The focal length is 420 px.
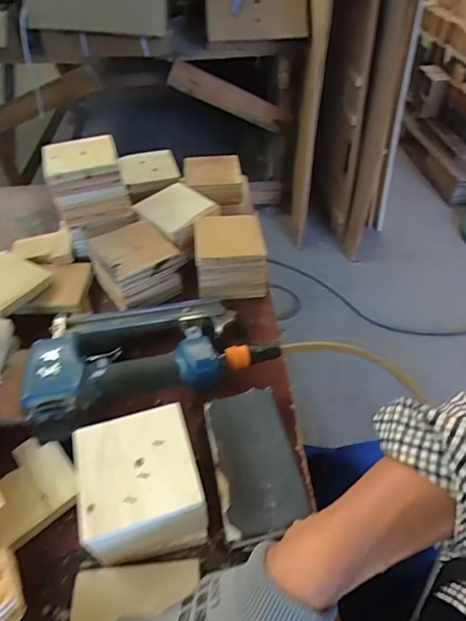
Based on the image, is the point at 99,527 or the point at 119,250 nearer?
the point at 99,527

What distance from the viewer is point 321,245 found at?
1.635 meters

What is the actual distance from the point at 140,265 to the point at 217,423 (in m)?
0.221

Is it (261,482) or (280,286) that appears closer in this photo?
(261,482)

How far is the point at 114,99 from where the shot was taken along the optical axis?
1573 millimetres

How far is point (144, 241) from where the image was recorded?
1.798 ft

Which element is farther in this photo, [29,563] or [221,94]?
[221,94]

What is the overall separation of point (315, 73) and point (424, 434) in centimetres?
116.1

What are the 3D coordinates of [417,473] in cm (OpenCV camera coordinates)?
(12.6, 11.1, 28.4)

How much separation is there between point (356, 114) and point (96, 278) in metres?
1.127

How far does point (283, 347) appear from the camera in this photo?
48.7 cm

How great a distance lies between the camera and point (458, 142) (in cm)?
187.3

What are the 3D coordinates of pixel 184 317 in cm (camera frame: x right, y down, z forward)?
(-6.0, 0.9, 51.2)

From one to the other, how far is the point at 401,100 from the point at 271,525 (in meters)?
1.788

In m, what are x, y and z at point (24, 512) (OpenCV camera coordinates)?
(-0.193, 0.186, 0.384)

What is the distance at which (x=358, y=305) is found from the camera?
146.7 cm

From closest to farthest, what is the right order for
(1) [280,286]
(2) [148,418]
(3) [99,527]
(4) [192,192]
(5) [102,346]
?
(3) [99,527] < (2) [148,418] < (5) [102,346] < (4) [192,192] < (1) [280,286]

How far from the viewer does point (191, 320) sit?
513 millimetres

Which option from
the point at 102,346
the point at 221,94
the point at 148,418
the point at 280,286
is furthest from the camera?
the point at 280,286

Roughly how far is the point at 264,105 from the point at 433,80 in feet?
4.128

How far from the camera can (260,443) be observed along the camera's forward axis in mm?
405

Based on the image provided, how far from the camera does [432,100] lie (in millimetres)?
2056

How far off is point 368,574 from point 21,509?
30.6cm
